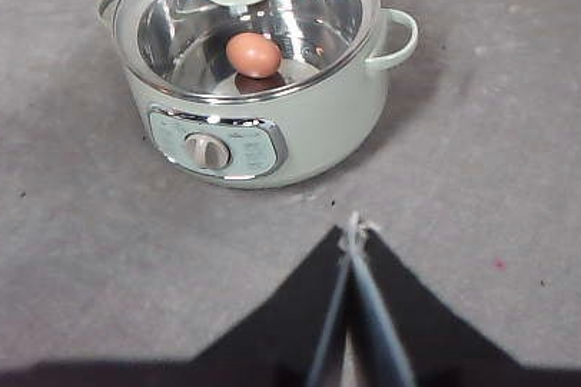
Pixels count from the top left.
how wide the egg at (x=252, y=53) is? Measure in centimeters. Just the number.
5.2
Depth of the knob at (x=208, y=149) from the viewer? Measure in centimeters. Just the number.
52.7
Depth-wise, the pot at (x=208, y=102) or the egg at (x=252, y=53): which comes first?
pot
